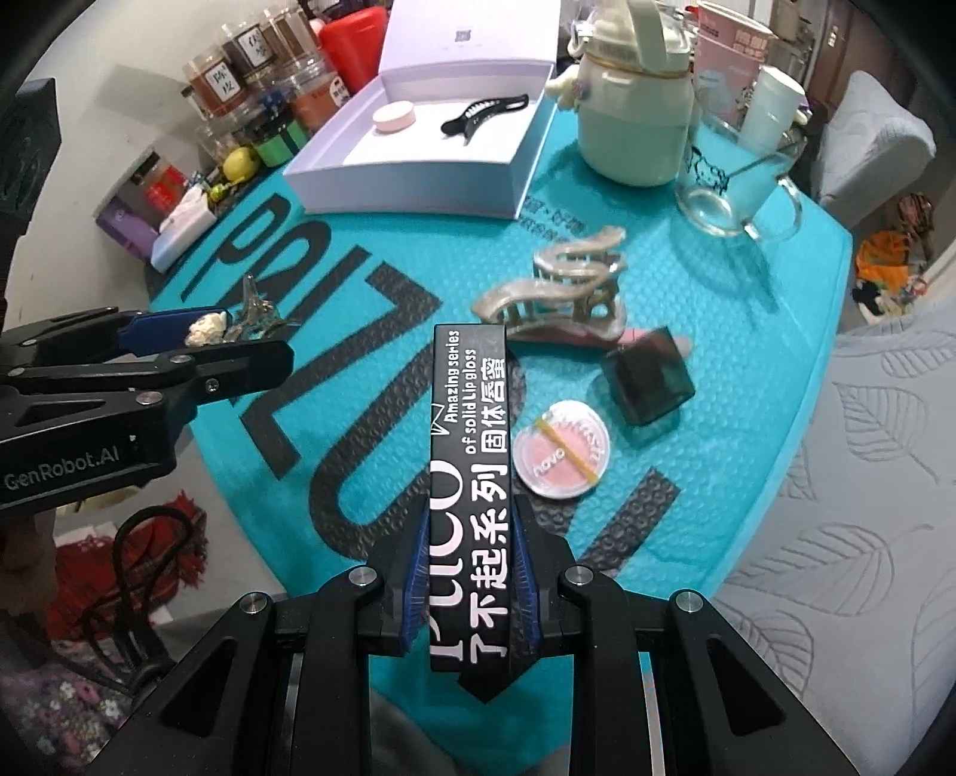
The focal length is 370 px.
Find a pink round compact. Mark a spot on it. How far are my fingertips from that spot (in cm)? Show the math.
Where the fingertips would meet: pixel (474, 508), depth: about 12.9 cm
Pink round compact: pixel (562, 457), depth: about 19.9 cm
Ahead = object depth - fingertip depth = 19.9 - 12.9 = 7.0 cm
Right of the fingertips: about 5.0 cm
Down from the fingertips: about -0.8 cm
Total distance = sqrt(ahead^2 + right^2 + down^2) = sqrt(7.0^2 + 5.0^2 + (-0.8)^2) = 8.6 cm
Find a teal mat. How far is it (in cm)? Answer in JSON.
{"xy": [717, 478], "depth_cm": 18.6}
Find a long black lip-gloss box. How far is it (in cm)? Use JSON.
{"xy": [471, 442], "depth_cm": 11.5}
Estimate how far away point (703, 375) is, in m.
0.207
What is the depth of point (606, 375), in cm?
20.2
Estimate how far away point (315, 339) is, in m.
0.266
